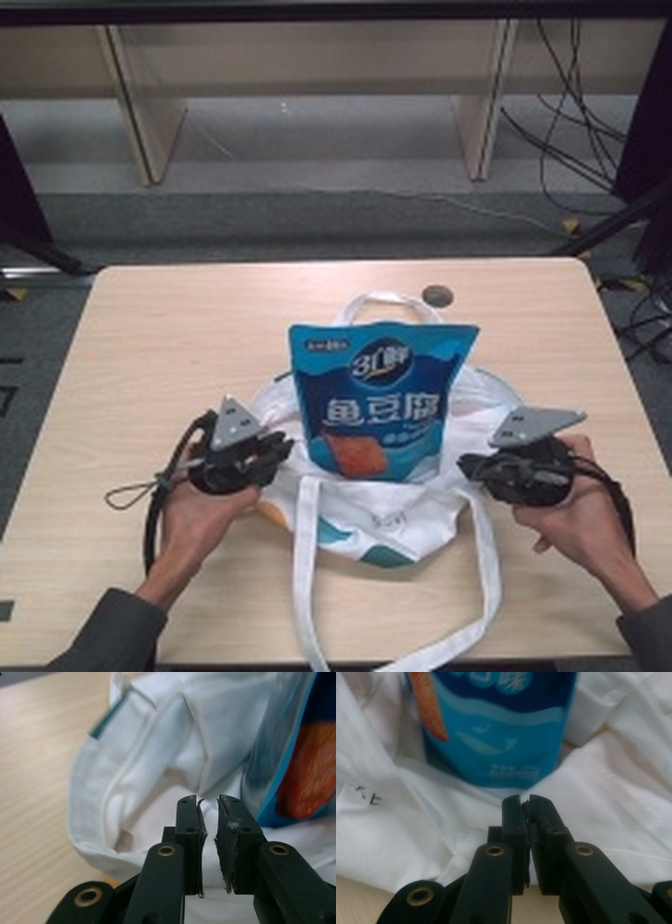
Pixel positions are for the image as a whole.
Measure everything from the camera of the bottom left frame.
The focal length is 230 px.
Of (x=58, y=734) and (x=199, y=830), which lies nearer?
(x=199, y=830)

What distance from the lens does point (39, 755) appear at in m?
0.25

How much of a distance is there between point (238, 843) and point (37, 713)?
32.0 centimetres

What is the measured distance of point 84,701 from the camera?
31.8cm

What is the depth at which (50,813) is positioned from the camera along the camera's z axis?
0.663 ft

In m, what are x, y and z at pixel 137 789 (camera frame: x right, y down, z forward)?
(-0.026, -0.008, 0.198)

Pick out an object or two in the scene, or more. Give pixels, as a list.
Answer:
- white cloth (140, 750)
- pouch (330, 750)

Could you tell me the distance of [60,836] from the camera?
0.19 meters

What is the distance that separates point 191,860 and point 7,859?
6.38 inches

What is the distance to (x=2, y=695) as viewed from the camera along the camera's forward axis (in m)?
0.33

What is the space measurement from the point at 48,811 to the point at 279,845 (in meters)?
0.19

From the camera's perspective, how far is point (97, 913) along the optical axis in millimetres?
54

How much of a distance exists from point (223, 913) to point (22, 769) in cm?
22.8

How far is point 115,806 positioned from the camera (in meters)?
0.19

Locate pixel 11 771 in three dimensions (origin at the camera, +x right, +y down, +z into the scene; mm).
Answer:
(-152, -26, 237)

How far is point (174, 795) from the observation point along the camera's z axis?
0.673ft

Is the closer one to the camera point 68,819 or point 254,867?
point 254,867

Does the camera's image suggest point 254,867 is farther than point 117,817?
No
